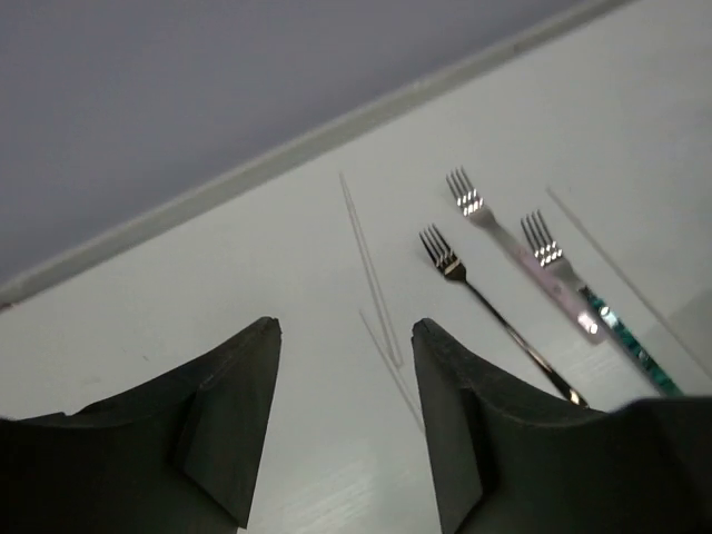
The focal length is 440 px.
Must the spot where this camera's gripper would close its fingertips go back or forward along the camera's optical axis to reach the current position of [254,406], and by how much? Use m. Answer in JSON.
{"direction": "back", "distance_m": 0.042}

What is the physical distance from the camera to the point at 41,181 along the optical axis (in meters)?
0.440

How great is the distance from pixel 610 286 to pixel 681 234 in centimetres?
9.3

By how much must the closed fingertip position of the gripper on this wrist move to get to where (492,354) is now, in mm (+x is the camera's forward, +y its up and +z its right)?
(238, -56, 125)

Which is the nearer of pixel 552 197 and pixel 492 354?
pixel 492 354

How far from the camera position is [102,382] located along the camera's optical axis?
428 millimetres

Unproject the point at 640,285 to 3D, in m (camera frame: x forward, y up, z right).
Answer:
(0.397, -0.011, 0.259)

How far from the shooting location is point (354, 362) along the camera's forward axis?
1.318 ft

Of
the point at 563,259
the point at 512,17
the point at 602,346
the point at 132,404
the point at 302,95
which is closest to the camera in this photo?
the point at 132,404

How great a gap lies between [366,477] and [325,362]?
0.347 feet

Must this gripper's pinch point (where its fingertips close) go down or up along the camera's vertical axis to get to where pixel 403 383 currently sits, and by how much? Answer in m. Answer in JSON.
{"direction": "down", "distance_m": 0.082}

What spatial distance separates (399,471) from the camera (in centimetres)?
35.5

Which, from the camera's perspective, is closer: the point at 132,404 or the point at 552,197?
the point at 132,404

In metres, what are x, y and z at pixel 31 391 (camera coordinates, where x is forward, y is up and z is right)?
(0.434, -0.119, -0.330)

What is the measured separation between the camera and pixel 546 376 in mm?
372

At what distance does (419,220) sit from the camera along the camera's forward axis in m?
0.461

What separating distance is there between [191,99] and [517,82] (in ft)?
1.255

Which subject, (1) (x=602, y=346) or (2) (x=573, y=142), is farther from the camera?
(2) (x=573, y=142)

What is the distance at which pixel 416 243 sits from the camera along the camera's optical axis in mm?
450

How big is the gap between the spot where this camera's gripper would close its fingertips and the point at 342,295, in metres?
0.285

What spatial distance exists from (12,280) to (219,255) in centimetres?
26.5

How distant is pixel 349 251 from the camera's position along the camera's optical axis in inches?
17.95

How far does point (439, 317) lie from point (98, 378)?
34.2cm

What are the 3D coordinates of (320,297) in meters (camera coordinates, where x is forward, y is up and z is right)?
(0.437, -0.024, -0.038)

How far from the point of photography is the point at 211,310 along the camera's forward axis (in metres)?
0.446

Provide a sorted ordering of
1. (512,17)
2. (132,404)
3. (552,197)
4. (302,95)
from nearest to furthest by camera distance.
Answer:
(132,404), (552,197), (302,95), (512,17)

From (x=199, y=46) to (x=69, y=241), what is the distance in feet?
0.926
